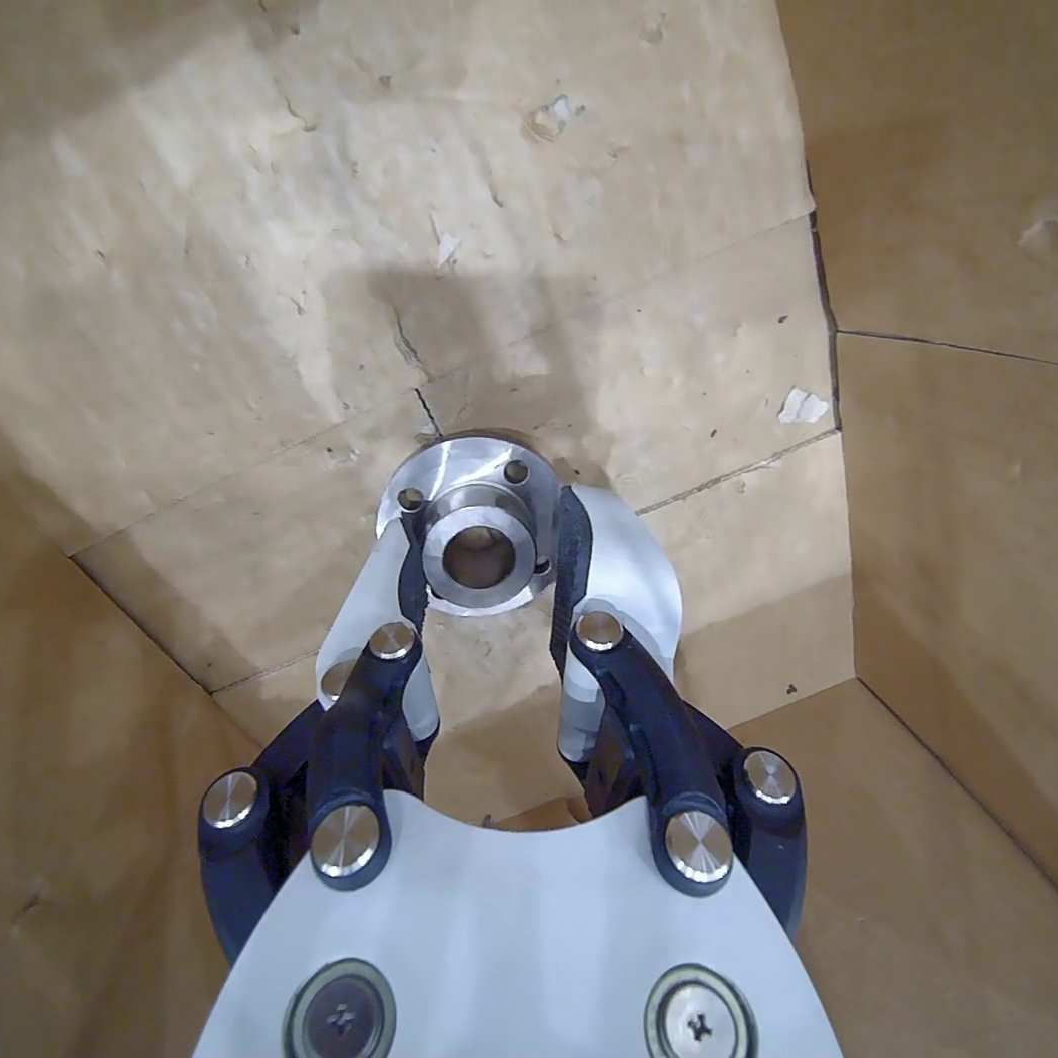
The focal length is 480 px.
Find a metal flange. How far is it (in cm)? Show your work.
Pixel: (476, 536)
Endpoints: (461, 615), (473, 435)
Span in the image = √((473 - 461)² + (615 - 435)²) = 180 px
True span ≈ 4.9 cm
Distance from the camera = focal length · true span / span in the image = 480 · 4.9 / 180 = 13.1 cm
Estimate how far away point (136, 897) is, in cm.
11.3
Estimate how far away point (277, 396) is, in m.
0.120
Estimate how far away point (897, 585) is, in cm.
14.6
